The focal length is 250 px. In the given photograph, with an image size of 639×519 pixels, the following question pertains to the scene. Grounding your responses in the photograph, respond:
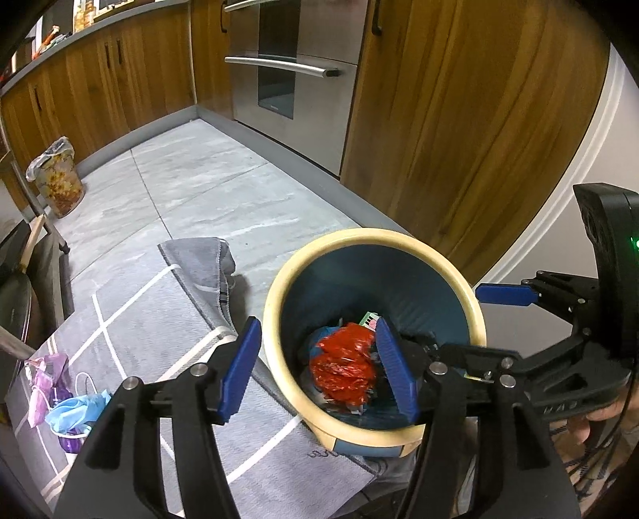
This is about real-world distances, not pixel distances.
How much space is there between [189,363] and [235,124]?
3.239 feet

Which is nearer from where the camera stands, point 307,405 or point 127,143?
point 307,405

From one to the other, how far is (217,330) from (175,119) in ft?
4.457

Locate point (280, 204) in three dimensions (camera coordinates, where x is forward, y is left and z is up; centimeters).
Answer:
(72.8, 10.7, 17.4)

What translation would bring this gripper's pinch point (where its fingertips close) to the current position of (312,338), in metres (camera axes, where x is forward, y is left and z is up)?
(0.294, 0.007, -0.103)

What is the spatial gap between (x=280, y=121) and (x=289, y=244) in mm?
401

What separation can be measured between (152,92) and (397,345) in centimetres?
145.3

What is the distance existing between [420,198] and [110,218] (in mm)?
982

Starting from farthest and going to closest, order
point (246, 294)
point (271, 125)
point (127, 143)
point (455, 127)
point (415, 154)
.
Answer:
point (127, 143), point (271, 125), point (246, 294), point (415, 154), point (455, 127)

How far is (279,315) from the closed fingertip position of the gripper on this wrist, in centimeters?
11.8

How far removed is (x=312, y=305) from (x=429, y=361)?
0.282m

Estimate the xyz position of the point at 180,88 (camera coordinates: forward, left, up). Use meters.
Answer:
(0.920, 0.731, 0.934)

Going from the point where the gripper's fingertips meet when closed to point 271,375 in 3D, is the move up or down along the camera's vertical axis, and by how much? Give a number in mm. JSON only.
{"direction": "down", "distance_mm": 87}

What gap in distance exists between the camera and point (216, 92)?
2.761 feet

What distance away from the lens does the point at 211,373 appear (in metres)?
0.073

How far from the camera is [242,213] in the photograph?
0.693 meters

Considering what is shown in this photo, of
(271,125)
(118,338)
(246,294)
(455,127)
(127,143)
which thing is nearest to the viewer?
(118,338)

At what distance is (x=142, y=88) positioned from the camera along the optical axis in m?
0.760

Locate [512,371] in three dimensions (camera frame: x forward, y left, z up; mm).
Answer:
(85, -99, -55)

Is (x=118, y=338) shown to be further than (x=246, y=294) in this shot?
No

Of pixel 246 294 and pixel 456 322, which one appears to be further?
pixel 246 294

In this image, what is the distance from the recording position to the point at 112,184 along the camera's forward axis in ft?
2.498

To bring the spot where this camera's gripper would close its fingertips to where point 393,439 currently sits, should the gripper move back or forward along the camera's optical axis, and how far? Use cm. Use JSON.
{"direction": "forward", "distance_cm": 4.0}

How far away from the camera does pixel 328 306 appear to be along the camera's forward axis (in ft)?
1.315

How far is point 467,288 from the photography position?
0.902 feet

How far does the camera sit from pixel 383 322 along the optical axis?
114 millimetres

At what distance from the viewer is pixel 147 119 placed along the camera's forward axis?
909mm
